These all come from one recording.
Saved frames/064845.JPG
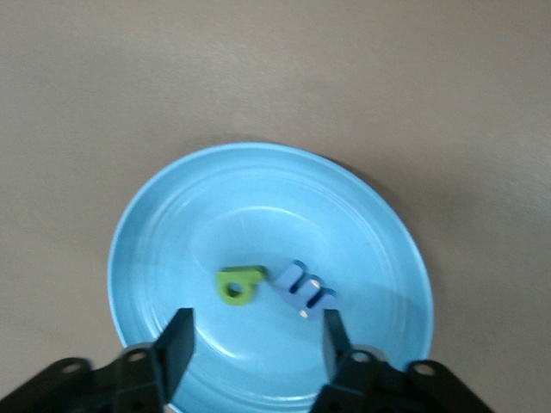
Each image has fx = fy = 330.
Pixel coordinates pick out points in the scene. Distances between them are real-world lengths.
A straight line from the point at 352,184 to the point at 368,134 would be 35mm long.
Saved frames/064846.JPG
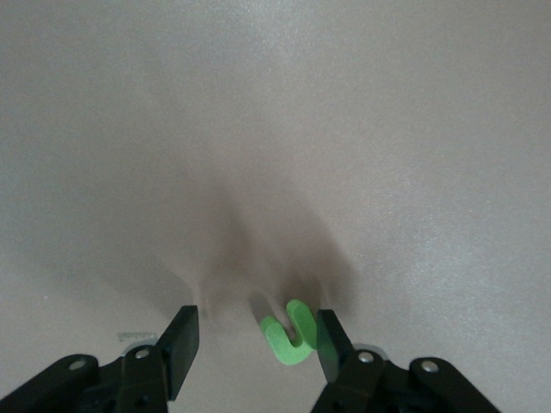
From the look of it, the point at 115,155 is 148mm from the camera.
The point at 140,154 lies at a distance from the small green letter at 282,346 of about 107mm.
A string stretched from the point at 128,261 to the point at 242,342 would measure 66mm.
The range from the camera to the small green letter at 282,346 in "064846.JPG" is 151mm.
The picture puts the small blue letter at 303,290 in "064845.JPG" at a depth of 206mm.
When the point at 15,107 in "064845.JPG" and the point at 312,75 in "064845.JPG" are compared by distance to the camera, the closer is the point at 312,75 in "064845.JPG".
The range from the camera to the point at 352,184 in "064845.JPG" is 174mm.
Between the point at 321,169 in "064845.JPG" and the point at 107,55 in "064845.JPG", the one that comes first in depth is the point at 321,169 in "064845.JPG".
